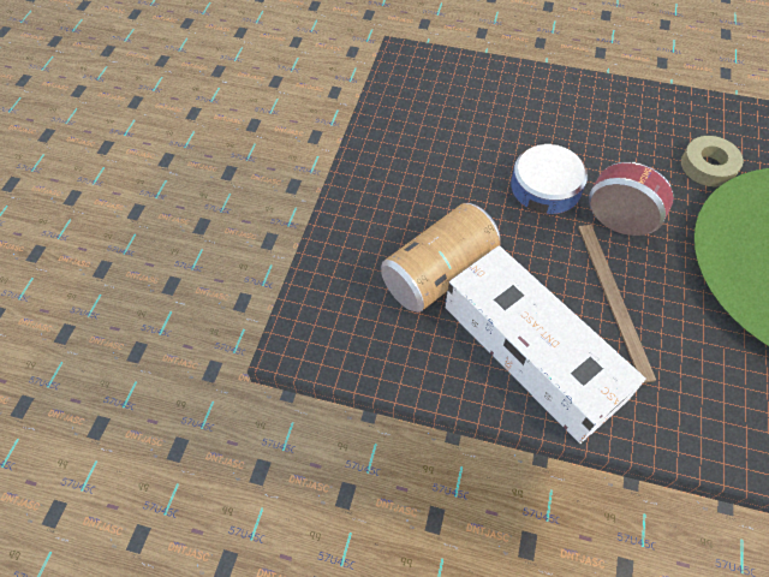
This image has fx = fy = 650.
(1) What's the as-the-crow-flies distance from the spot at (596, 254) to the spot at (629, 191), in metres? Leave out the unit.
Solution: 0.080
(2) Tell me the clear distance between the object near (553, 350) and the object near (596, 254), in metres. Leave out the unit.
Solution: 0.024
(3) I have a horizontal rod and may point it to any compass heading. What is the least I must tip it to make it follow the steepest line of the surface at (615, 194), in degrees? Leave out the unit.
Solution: 90
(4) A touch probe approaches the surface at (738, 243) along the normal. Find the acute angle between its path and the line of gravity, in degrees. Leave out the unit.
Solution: 0
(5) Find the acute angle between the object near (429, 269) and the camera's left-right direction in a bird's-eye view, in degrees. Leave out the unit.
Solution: 41
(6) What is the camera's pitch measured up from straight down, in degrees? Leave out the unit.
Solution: 31
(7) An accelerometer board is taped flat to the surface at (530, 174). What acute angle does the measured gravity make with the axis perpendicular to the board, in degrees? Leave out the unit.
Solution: 0
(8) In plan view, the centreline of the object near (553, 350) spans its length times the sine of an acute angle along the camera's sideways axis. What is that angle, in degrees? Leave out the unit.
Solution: 38
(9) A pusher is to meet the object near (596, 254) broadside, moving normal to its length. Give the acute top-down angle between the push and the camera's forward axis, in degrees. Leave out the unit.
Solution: 80
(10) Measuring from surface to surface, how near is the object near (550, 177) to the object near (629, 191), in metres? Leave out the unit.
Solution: 0.012
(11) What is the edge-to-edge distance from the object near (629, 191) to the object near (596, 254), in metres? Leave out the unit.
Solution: 0.010
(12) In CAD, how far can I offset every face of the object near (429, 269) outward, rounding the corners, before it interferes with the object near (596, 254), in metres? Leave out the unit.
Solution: 0.109
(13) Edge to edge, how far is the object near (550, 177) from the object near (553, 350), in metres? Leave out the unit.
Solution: 0.101
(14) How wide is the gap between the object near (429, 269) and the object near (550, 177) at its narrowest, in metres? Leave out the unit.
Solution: 0.078
